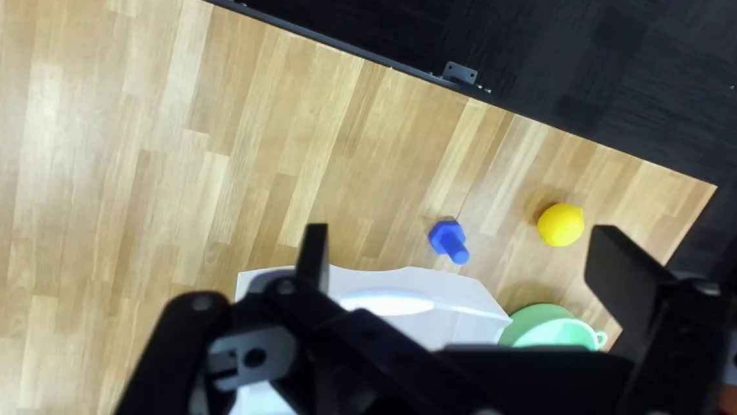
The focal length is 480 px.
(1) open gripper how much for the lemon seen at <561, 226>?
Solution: 5.8 centimeters
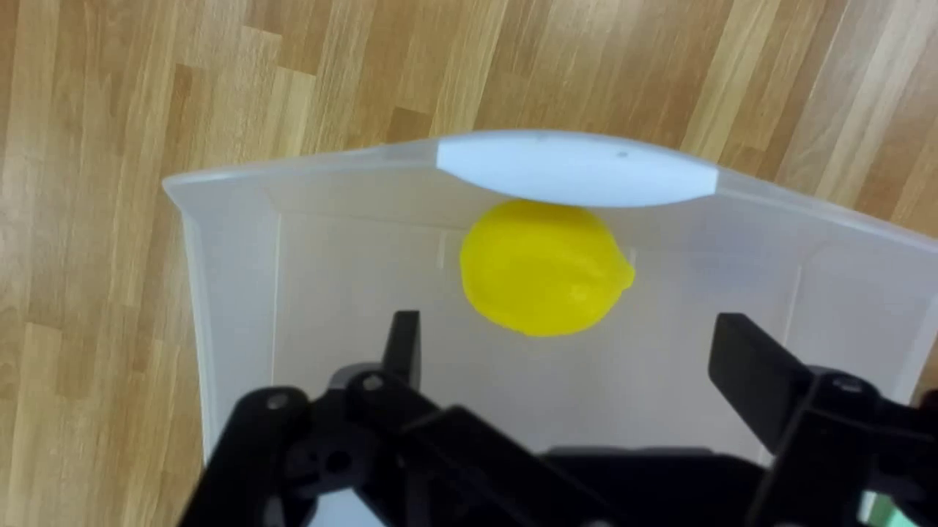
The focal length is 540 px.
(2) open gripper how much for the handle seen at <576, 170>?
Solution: 2.0 centimeters
